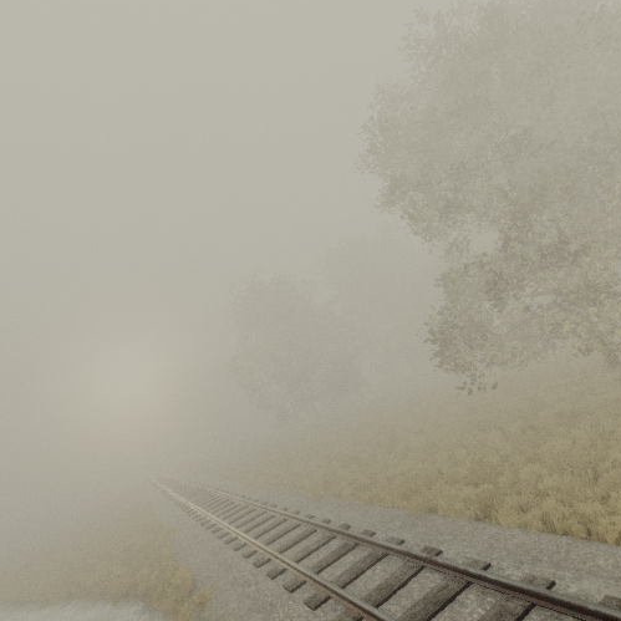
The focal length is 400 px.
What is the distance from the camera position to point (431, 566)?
26.1ft

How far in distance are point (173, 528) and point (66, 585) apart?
546 centimetres

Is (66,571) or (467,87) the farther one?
(66,571)

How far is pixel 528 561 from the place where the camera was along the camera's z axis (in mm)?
7229

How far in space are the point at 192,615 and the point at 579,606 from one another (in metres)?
10.0

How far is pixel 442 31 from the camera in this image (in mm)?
17718

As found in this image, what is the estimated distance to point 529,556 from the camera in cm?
747

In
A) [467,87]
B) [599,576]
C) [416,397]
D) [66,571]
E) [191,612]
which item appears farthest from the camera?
[416,397]

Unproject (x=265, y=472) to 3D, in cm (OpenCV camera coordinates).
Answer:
(-299, 1047, 2675)

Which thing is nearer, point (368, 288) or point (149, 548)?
point (149, 548)

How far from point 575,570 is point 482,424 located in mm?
11233

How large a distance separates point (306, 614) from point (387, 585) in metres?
1.73

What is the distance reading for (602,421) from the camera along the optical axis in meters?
12.2

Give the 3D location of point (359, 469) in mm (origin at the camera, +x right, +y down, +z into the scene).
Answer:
(2122, 7054, 18434)

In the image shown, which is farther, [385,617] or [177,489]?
[177,489]

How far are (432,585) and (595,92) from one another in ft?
64.3

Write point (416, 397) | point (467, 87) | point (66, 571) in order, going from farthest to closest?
point (416, 397), point (66, 571), point (467, 87)

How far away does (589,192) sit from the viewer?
1472 centimetres

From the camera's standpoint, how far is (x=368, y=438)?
83.2 feet

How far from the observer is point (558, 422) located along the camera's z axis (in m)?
14.7
